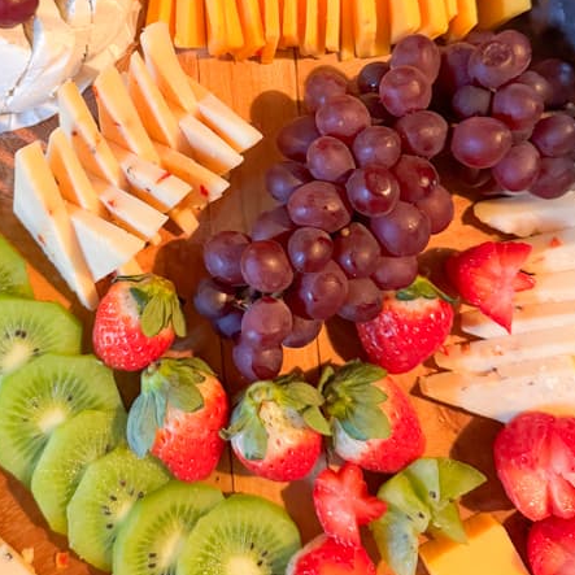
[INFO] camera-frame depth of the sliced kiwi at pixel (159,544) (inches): 18.6
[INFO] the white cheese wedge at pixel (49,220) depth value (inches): 18.9
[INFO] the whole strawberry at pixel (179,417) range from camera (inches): 18.2
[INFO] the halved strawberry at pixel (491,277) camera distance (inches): 19.1
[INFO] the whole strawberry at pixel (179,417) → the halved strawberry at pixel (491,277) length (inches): 4.7
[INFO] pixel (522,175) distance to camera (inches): 18.7
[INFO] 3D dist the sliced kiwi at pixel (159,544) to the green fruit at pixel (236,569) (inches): 1.1
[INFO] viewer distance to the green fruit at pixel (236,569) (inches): 18.5
